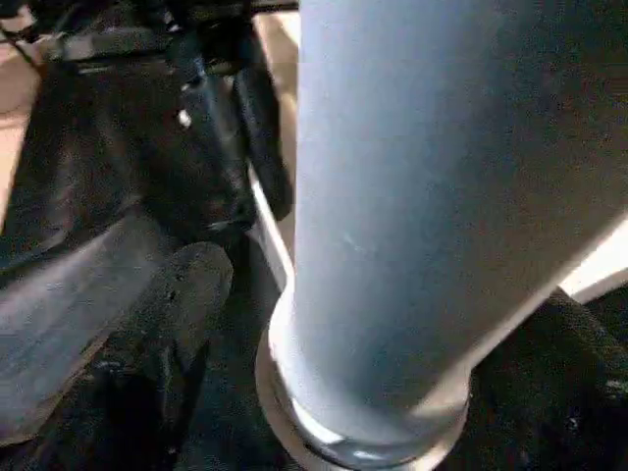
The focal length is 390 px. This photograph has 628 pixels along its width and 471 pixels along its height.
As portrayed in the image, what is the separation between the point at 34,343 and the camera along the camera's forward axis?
137mm

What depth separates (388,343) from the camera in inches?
2.57

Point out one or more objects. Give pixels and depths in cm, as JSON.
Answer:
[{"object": "leg", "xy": [432, 195], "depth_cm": 4.4}]

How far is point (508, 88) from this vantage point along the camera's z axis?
1.40 inches

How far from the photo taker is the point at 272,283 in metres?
0.160

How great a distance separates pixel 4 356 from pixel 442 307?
15.3 centimetres

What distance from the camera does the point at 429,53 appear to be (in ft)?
0.116

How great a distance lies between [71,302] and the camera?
0.472ft

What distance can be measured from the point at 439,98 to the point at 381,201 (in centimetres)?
1.4

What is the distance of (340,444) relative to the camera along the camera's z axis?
9.0 cm

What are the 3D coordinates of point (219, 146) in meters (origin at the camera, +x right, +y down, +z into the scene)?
(-0.048, -0.045, 0.189)

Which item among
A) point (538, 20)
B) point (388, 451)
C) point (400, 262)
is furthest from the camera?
point (388, 451)

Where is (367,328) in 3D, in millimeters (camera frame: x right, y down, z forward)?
(8, 15, 64)

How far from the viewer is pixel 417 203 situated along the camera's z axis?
0.045 metres

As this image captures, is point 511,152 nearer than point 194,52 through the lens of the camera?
Yes

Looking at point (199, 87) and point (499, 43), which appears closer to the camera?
point (499, 43)
